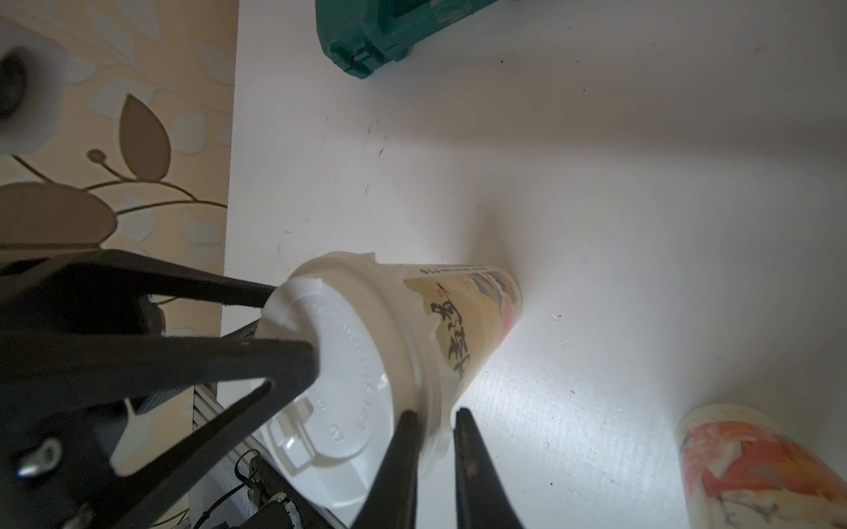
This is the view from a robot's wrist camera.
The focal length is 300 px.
Query: Along the gripper's pointing direction, how far is the fingertip plane from the lid near (354, 393)? Reply in plain English.
Result: The approach-axis offset between the TCP and the lid near (354, 393) is 1.5 centimetres.
Query: Measure the sideways offset of the lid near (354, 393) from the jaws. Reply in plain English.
Result: The left/right displacement of the lid near (354, 393) relative to the tool tip is 2.9 centimetres to the left.
